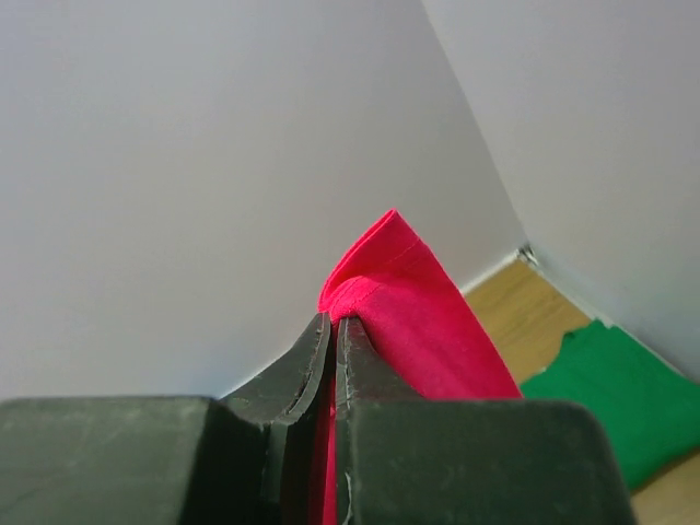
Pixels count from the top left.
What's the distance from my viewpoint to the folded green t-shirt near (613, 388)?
55.5 cm
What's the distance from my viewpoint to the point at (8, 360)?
69.2 cm
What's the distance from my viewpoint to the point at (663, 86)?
33.2 cm
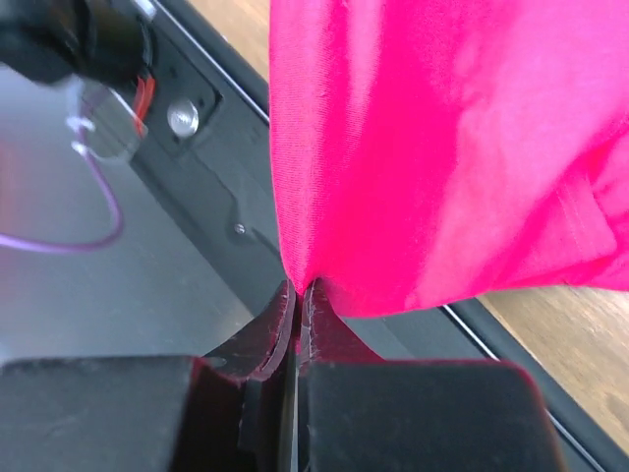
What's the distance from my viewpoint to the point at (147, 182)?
36.1 cm
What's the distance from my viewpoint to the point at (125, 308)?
39.1 cm
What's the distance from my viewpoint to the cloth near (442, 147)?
22.8 cm
